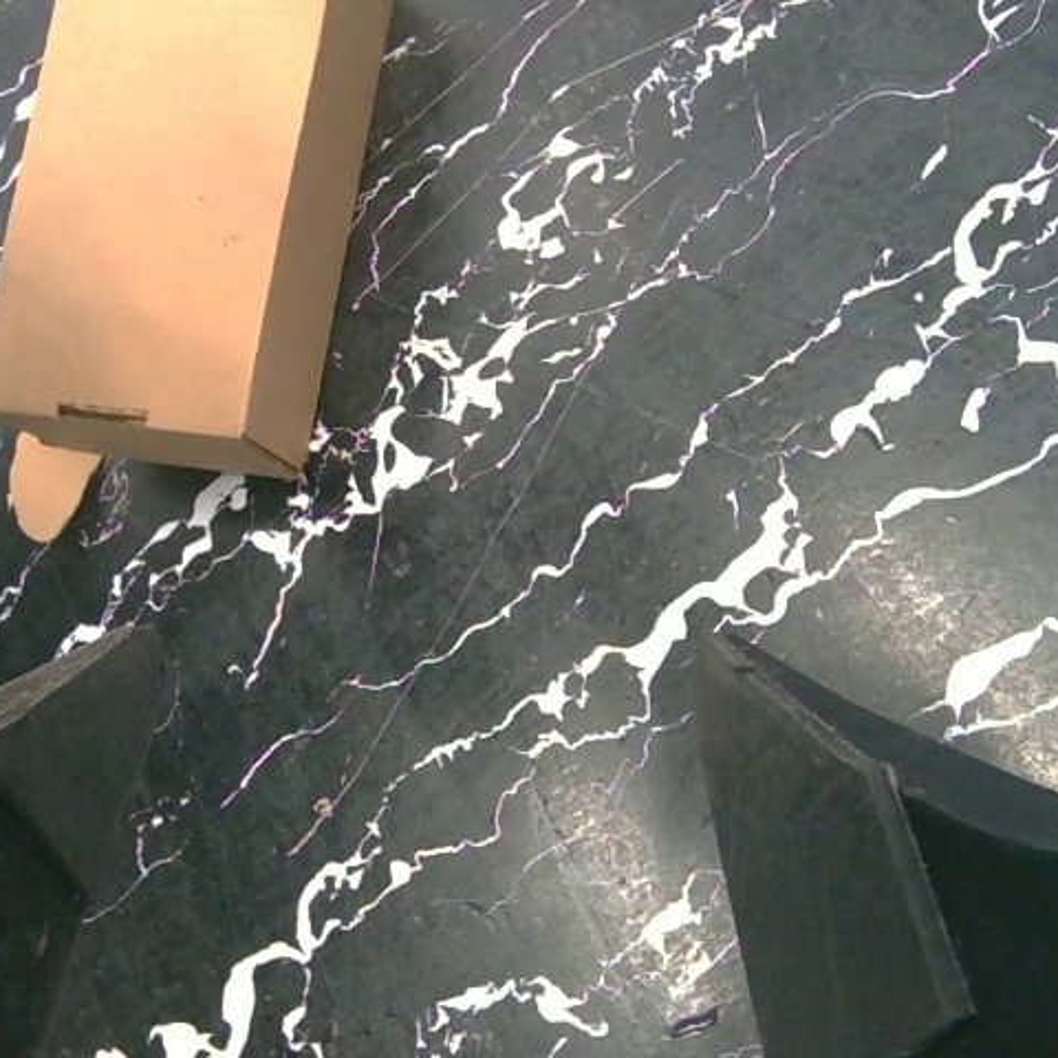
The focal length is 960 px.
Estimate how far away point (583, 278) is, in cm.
28.9
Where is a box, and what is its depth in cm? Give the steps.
Position in the image: (184, 197)
Edge pixels: (16, 185), (345, 247)
Span in pixels = sqrt((345 - 16)^2 + (247 - 185)^2) = 335 px
True span ≈ 10.6 cm
Depth = focal length * true span / span in pixels = 960 * 10.6 / 335 = 30.4 cm
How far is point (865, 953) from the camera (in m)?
0.09
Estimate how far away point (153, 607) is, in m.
0.34
